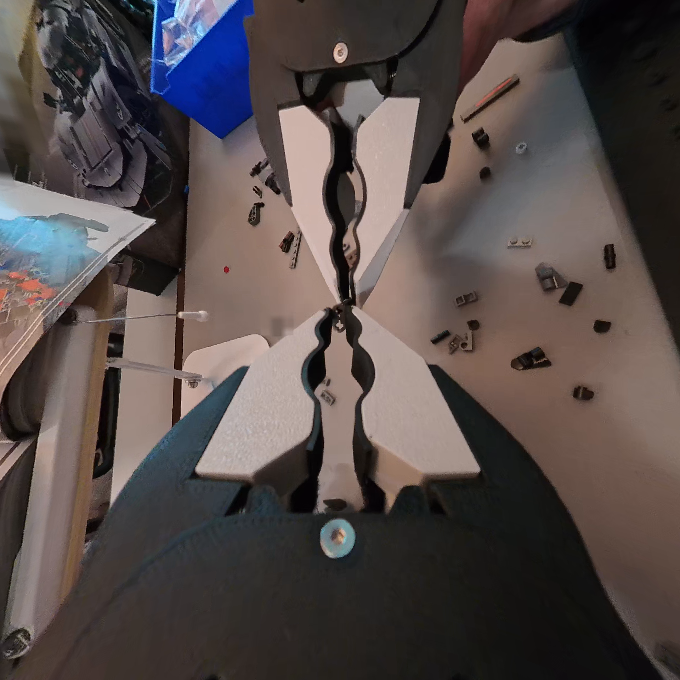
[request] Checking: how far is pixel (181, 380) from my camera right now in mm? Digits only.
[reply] 417
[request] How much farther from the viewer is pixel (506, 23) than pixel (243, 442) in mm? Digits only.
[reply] 88
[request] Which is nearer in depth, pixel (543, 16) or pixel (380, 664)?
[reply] pixel (380, 664)
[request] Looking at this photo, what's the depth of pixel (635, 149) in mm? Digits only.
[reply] 187
